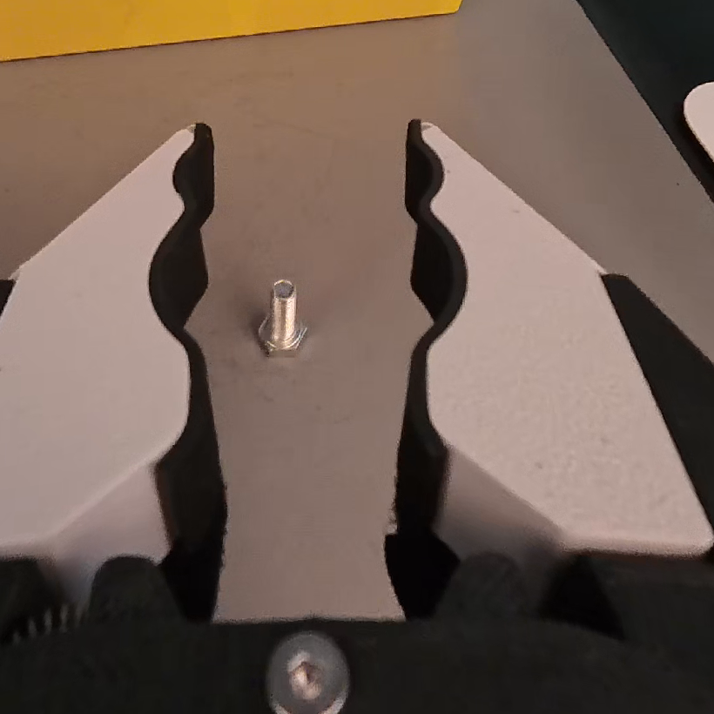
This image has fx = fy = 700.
Give the depth of the point at (437, 52) relative to the camera.
Answer: 35.4 centimeters or so.
Taking depth into account, what's the distance between the point at (138, 603) and the point at (535, 76)?
Answer: Estimated: 35.7 centimeters.
am i right that the point at (61, 357) is further from camera than the point at (535, 76)
Answer: no
How far is the point at (138, 603) from me, looking through this camera?
Answer: It's 6.3 centimeters away.
